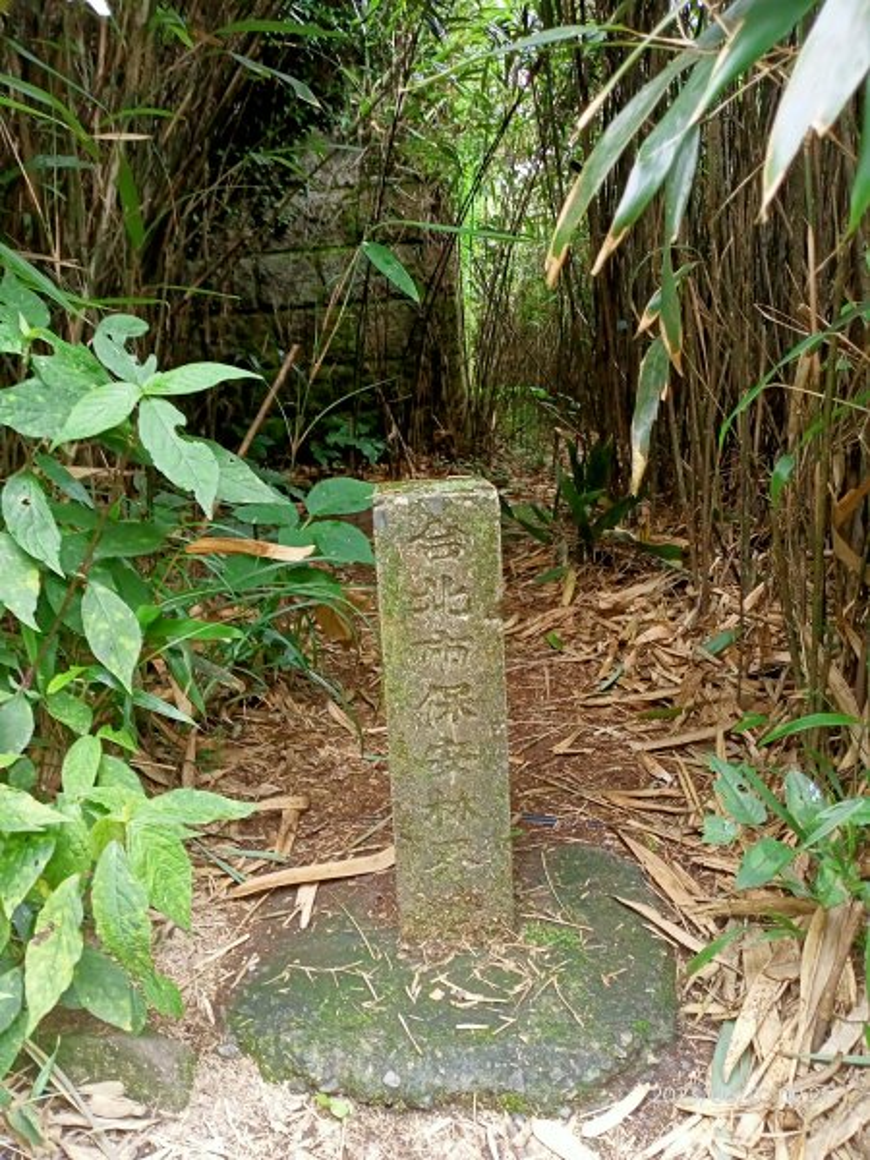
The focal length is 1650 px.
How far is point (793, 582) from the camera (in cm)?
209.3
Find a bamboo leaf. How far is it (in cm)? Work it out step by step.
Location: (656, 157)
Edges: (594, 271), (710, 58)
Size in the image = sqrt((710 - 594)^2 + (271 - 58)^2) = 243 px
True size: about 20.3 cm
Distance from the camera = focal length * true size / size in the image = 1650 * 20.3 / 243 = 137.8 cm
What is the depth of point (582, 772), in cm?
228.4
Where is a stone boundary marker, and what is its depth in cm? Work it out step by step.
Location: (445, 708)
Edges: (434, 480), (457, 940)
Size in the image = sqrt((457 - 434)^2 + (940 - 480)^2) = 461 px
True size: about 51.8 cm
Distance from the camera = focal length * true size / size in the image = 1650 * 51.8 / 461 = 185.4 cm
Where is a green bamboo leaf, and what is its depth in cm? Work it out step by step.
Location: (608, 161)
Edges: (548, 279), (679, 57)
Size in the image = sqrt((679 - 548)^2 + (279 - 57)^2) = 258 px
True size: about 22.2 cm
Distance from the camera = focal length * true size / size in the image = 1650 * 22.2 / 258 = 142.0 cm
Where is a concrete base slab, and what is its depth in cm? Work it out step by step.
Location: (472, 1000)
Edges: (232, 1035), (673, 969)
Size in the image = sqrt((673 - 232)^2 + (1035 - 969)^2) = 446 px
True size: about 50.4 cm
Distance from the camera = focal length * true size / size in the image = 1650 * 50.4 / 446 = 186.5 cm
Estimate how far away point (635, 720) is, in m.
2.401
